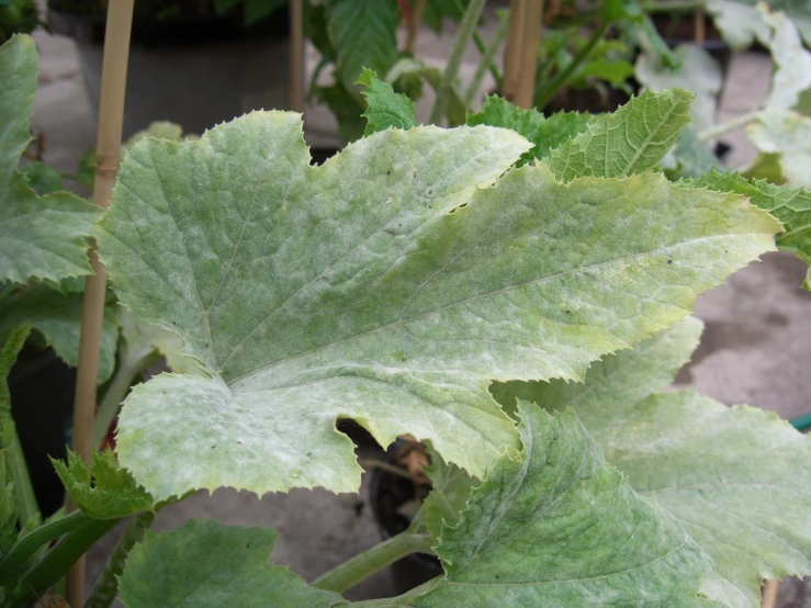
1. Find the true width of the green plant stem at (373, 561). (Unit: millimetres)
11 millimetres
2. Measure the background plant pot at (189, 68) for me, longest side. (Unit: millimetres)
263 millimetres
